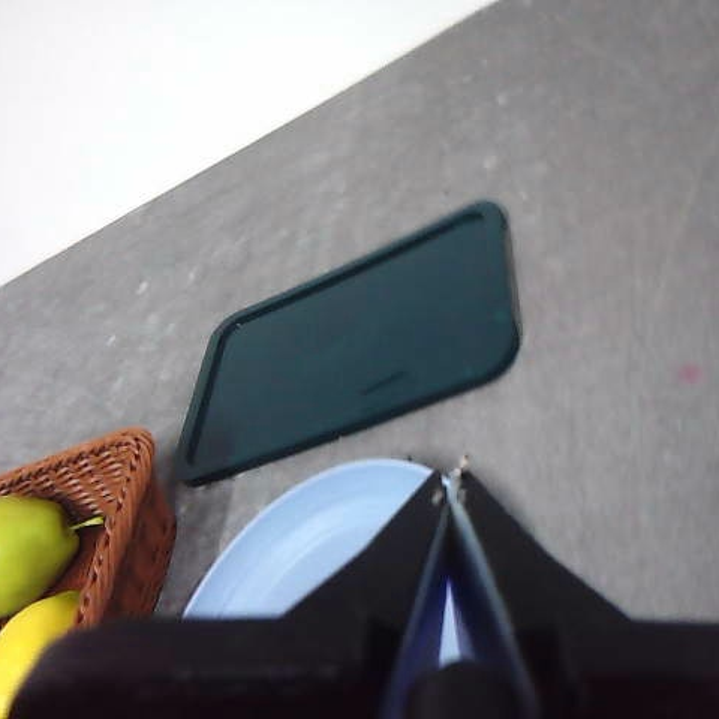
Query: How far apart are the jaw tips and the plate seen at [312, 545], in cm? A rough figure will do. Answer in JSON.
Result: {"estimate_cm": 29}
